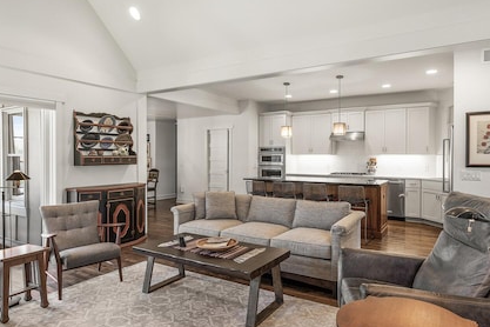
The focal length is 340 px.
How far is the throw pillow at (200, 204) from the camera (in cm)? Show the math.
Endpoints: (199, 192), (200, 219)
Real span ~ 37.6 cm
Span in pixels = sqrt((200 - 199)**2 + (219 - 192)**2) = 27 px
Distance = focal length * real span / span in pixels = 340 * 37.6 / 27 = 473.5 cm
